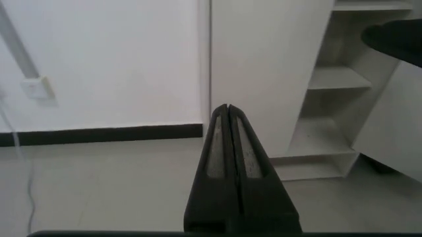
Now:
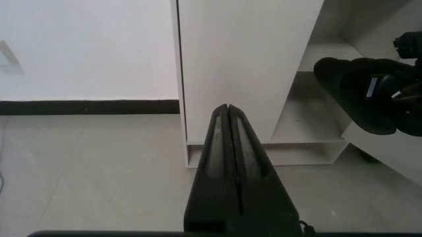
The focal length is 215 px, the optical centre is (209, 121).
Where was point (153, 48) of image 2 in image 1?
[175, 77]
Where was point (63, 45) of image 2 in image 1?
[96, 78]
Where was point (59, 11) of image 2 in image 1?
[96, 50]
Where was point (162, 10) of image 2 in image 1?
[185, 46]
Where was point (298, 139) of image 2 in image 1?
[312, 152]
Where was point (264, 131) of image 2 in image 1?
[279, 147]
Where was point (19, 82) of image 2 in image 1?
[52, 113]
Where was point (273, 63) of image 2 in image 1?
[289, 83]
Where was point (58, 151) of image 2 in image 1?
[85, 176]
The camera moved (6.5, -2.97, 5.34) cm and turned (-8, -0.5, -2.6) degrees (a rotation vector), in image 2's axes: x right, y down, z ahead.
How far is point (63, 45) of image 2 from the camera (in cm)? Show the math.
Match in image 1: (96, 78)
Lens distortion: small
Corrected for the turn = (96, 78) rotated by (8, 0.5, 2.6) degrees = (97, 41)
Disparity in x = 97 − 63 = 34 px
Pixels from centre = 97 − 209 = -112 px
Depth = (focal length × move right − pixels from centre × move ahead) / disparity = (215 × 6.5 − (-112) × 5.34) / 34 = (1397.5 − (-598.08)) / 34 = 1995.58 / 34 = 58.7 cm
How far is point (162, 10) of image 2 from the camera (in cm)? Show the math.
Match in image 1: (185, 46)
Lens distortion: small
Corrected for the turn = (185, 46) rotated by (8, 0.5, 2.6) degrees = (190, 9)
Disparity in x = 190 − 162 = 28 px
Pixels from centre = 190 − 209 = -19 px
Depth = (focal length × move right − pixels from centre × move ahead) / disparity = (215 × 6.5 − (-19) × 5.34) / 28 = (1397.5 − (-101.46)) / 28 = 1498.96 / 28 = 53.5 cm
